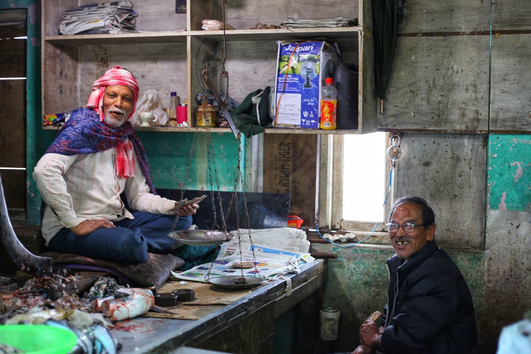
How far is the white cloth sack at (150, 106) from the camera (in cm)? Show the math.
Opposite edges: (130, 119), (168, 119)
True size ≈ 27.7 cm
Apparent size = 168 − 130 = 38 px
Focal length ≈ 570 px
Distance = focal length × true size / apparent size = 570 × 27.7 / 38 = 415.5 cm
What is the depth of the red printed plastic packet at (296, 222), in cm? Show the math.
Opposite edges: (287, 221), (303, 221)
True size ≈ 11.8 cm
Apparent size = 303 − 287 = 16 px
Distance = focal length × true size / apparent size = 570 × 11.8 / 16 = 420.4 cm
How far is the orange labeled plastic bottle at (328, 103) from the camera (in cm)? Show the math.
Opposite edges: (329, 77), (328, 129)
True size ≈ 32.6 cm
Apparent size = √((329 − 328)² + (129 − 77)²) = 52 px
Distance = focal length × true size / apparent size = 570 × 32.6 / 52 = 357.3 cm
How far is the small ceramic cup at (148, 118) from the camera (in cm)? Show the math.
Opposite edges: (138, 117), (156, 117)
True size ≈ 12.7 cm
Apparent size = 156 − 138 = 18 px
Distance = focal length × true size / apparent size = 570 × 12.7 / 18 = 402.2 cm
